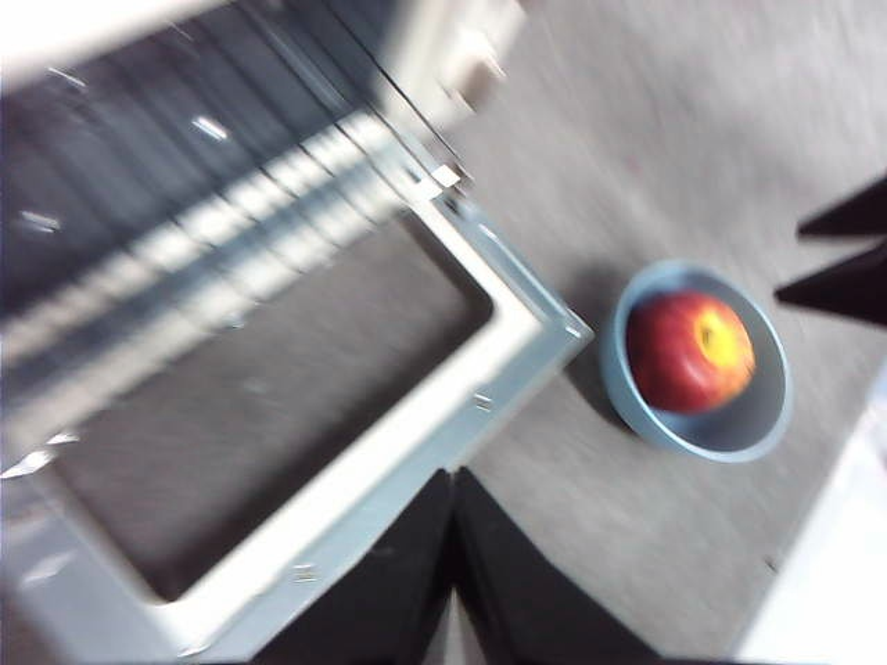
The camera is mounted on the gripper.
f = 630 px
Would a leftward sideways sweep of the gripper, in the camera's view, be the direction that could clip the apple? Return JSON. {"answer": "no"}
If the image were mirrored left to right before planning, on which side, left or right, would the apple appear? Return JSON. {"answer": "left"}
